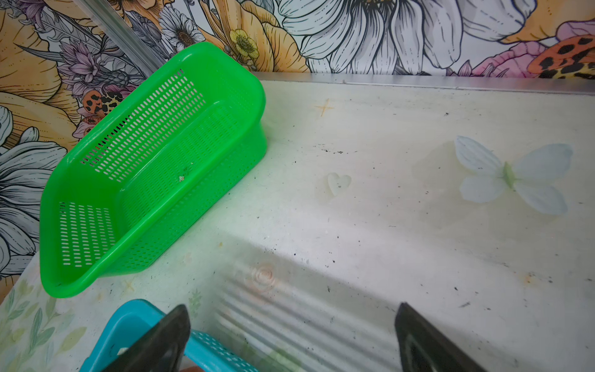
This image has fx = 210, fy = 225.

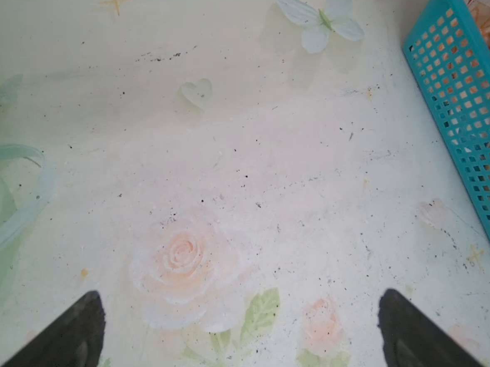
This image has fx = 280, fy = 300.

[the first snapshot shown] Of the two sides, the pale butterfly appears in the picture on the right.
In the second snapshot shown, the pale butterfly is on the left.
